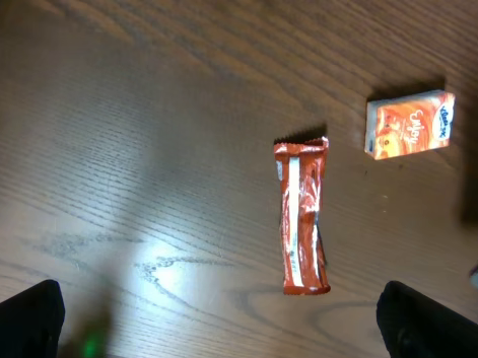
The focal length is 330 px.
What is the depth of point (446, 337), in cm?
6.6
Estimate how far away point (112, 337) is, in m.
0.386
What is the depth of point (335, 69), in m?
0.305
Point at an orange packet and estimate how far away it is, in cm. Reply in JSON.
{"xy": [407, 121], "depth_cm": 29.6}
